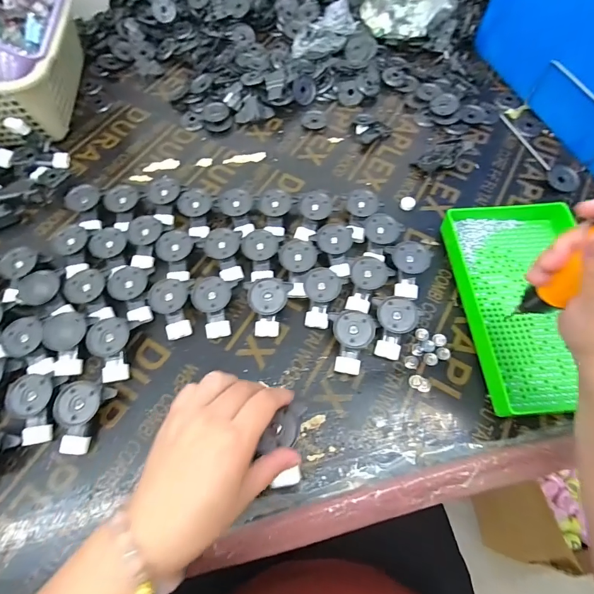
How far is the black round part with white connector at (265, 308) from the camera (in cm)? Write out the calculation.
Edges: (268, 278), (268, 337)
Actual size ≈ 6.8 cm
Size in pixels = 337 - 278 = 59 px
Focal length ≈ 360 px
Distance = focal length * actual size / size in pixels = 360 * 6.8 / 59 = 41.5 cm
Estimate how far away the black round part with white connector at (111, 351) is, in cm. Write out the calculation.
Edges: (107, 318), (107, 383)
Actual size ≈ 7.1 cm
Size in pixels = 383 - 318 = 65 px
Distance = focal length * actual size / size in pixels = 360 * 7.1 / 65 = 39.3 cm
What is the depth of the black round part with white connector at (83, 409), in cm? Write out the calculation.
Edges: (95, 381), (59, 453)
Actual size ≈ 8.0 cm
Size in pixels = sqrt((95 - 59)^2 + (453 - 381)^2) = 80 px
Distance = focal length * actual size / size in pixels = 360 * 8.0 / 80 = 36.0 cm
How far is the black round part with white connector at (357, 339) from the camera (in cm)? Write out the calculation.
Edges: (354, 311), (354, 375)
Actual size ≈ 7.0 cm
Size in pixels = 375 - 311 = 64 px
Distance = focal length * actual size / size in pixels = 360 * 7.0 / 64 = 39.4 cm
